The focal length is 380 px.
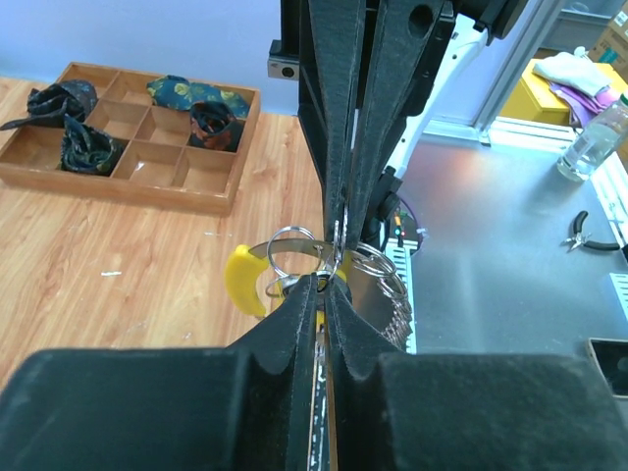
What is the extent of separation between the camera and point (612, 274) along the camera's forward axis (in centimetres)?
62.5

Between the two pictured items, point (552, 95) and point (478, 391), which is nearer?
point (478, 391)

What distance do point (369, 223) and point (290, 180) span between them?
0.20 metres

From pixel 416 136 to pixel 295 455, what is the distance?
0.46 metres

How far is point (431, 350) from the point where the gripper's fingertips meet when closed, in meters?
0.42

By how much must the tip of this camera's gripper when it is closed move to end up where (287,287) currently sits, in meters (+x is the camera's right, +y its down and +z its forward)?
(-0.013, 0.002, 0.011)

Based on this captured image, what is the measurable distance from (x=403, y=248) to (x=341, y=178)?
0.48m

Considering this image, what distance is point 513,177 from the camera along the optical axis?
0.73m

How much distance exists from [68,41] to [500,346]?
3.002 feet

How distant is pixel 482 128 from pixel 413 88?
70.2 centimetres

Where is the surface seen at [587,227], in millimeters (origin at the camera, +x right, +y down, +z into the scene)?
(477, -21, 676)

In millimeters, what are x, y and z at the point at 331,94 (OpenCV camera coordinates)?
(4, -50, 131)

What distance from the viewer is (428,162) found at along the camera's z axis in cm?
72.4

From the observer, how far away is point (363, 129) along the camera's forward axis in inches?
5.26

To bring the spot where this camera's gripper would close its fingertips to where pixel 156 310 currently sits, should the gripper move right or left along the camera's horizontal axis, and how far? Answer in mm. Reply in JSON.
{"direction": "left", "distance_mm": 216}

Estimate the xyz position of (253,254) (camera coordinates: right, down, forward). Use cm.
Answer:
(-3.0, 0.7, 17.1)

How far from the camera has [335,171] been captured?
0.454ft

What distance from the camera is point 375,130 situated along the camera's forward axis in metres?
0.13

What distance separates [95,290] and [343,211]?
48.8cm

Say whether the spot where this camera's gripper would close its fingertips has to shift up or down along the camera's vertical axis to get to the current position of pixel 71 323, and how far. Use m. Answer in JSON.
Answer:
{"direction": "down", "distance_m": 0.089}

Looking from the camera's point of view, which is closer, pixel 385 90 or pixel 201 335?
pixel 385 90

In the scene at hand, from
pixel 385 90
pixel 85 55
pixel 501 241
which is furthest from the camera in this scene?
pixel 85 55

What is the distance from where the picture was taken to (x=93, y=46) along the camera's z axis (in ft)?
2.36

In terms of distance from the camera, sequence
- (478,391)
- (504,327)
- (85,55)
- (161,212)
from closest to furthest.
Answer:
1. (478,391)
2. (504,327)
3. (161,212)
4. (85,55)

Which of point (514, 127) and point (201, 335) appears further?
point (514, 127)

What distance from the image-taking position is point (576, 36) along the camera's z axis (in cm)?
174.5

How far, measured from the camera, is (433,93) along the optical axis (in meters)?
0.44
